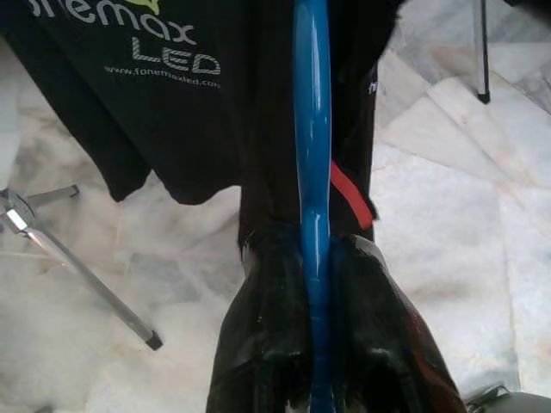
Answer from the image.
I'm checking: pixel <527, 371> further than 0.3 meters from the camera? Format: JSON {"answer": true}
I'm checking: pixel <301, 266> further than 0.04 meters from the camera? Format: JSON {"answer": true}
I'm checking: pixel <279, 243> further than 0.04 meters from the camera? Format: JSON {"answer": true}
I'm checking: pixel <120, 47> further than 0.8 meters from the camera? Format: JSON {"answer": false}
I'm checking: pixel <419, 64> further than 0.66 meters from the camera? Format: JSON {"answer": true}
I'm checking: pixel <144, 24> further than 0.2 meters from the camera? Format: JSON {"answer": true}
